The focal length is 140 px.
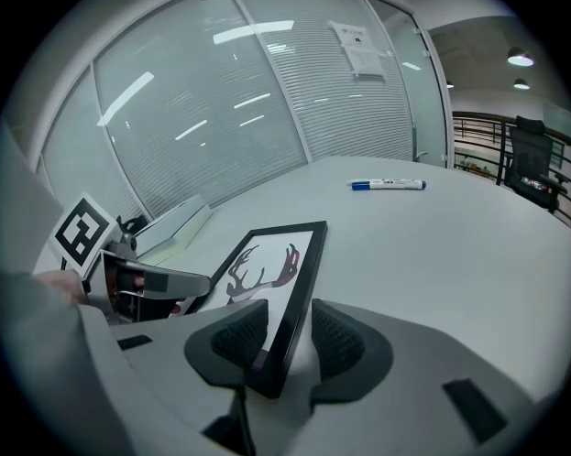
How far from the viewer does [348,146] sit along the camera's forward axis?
82.7 centimetres

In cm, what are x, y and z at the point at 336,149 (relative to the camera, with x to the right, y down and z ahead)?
(33.9, -52.2, 82.1)

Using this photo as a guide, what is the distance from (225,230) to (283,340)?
1.097 feet

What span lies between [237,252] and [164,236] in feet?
1.067

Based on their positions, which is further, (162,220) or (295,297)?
(162,220)

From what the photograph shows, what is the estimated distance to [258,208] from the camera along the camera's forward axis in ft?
1.341

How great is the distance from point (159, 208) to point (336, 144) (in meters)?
1.246

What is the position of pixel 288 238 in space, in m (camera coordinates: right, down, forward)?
(0.004, 0.016, 0.208)

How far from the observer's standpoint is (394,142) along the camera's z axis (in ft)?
2.840

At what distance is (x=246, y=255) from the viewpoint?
8.50 inches

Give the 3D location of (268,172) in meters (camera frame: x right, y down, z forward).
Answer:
(-0.105, -0.336, 0.804)

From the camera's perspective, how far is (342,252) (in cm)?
15.6

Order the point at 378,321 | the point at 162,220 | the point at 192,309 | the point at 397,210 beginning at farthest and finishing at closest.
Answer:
the point at 162,220 → the point at 397,210 → the point at 192,309 → the point at 378,321

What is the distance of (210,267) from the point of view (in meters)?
0.236

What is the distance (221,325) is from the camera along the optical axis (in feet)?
0.202

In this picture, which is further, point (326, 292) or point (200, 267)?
point (200, 267)

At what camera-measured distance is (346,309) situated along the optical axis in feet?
0.246

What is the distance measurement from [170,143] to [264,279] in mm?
943

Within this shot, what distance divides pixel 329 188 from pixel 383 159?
0.277 metres

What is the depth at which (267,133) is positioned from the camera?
0.702 metres

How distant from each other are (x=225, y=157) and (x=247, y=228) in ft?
2.052

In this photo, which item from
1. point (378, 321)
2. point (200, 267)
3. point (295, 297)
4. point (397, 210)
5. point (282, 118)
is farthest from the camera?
point (282, 118)
